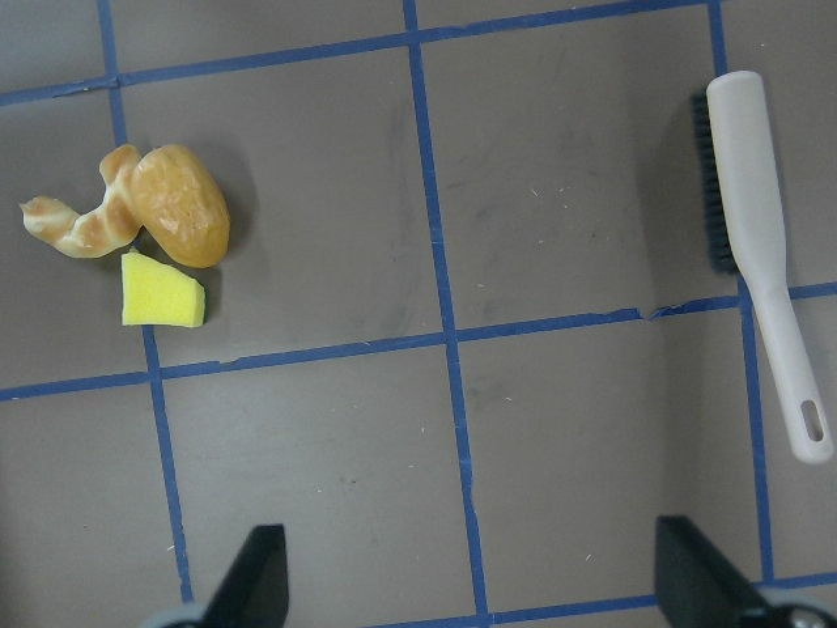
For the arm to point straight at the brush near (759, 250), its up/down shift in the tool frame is 7.6 centimetres up.
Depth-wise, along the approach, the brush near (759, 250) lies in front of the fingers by 27.8 centimetres.
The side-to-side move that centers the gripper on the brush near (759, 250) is 22.4 centimetres right.
